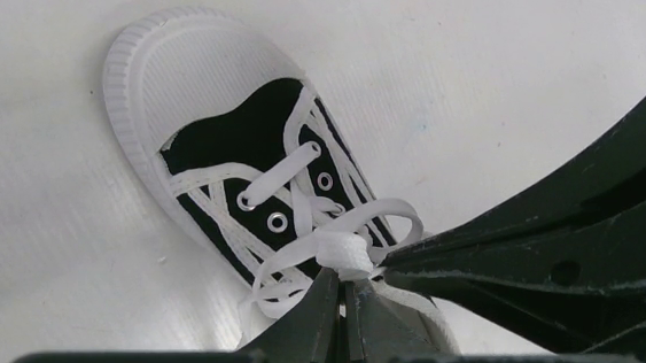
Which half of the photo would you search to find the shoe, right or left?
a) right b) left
b) left
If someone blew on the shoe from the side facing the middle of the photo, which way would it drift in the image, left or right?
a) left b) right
a) left
